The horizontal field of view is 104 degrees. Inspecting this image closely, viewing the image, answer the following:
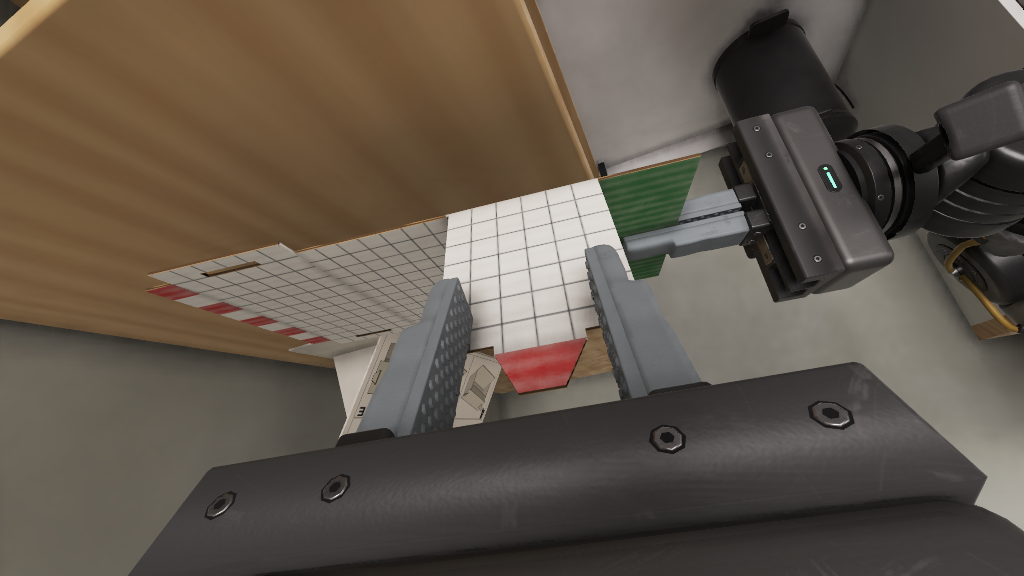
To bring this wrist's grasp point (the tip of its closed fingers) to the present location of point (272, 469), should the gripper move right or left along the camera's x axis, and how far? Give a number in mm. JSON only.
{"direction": "left", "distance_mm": 47}

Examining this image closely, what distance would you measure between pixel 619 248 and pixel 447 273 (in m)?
0.076

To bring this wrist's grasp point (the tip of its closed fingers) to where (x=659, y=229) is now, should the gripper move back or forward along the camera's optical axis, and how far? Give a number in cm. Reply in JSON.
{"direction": "forward", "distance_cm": 10.8}

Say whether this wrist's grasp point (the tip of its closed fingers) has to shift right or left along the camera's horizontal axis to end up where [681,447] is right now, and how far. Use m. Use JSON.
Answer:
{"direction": "right", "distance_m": 0.017}

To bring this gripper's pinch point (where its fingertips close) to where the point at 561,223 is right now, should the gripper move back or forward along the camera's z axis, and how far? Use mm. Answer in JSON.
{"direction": "forward", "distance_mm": 33}

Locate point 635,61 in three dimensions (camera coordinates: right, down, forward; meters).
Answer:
(0.364, -0.667, 1.195)

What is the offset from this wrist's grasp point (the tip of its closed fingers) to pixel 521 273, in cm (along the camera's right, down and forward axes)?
(-0.1, -0.5, 1.8)

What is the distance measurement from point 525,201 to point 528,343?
86 mm

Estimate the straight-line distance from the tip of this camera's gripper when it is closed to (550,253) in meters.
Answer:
0.028

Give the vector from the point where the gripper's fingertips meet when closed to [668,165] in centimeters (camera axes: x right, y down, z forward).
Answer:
(7.1, -5.9, 4.6)

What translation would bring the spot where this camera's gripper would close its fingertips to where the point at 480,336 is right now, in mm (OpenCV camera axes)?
(-17, 19, 2)

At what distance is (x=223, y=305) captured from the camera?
0.278 metres

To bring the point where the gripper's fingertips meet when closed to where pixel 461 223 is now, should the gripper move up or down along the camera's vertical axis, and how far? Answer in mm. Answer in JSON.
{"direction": "up", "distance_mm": 32}

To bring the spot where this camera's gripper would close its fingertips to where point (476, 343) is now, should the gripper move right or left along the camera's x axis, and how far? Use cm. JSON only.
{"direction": "left", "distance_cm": 1.9}

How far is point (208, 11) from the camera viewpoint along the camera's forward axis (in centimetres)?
18.1

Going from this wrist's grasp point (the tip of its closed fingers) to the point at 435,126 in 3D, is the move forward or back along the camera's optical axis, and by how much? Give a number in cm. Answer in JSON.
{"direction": "forward", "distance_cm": 10.9}

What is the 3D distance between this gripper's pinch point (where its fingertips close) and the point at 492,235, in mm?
49

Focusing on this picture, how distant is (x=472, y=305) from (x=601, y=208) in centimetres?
7.5

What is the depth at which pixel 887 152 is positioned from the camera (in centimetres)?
22.6

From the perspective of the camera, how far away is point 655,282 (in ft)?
4.780
